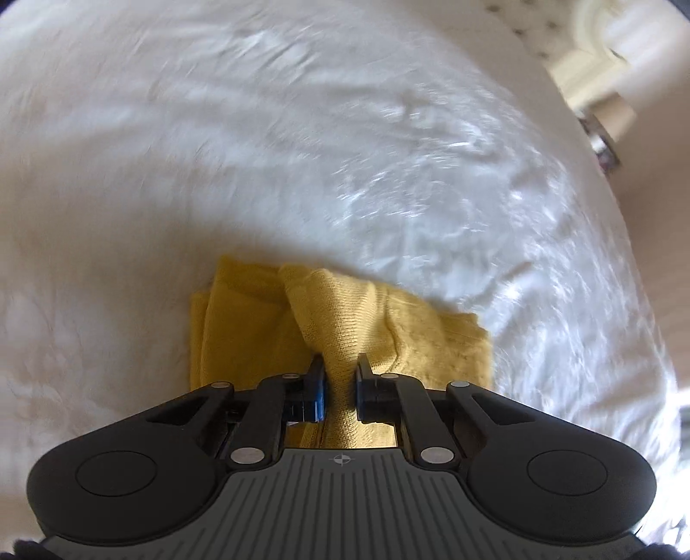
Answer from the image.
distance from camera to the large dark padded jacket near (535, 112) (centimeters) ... not in this picture
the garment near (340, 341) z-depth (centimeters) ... 13.1
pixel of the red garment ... not in view
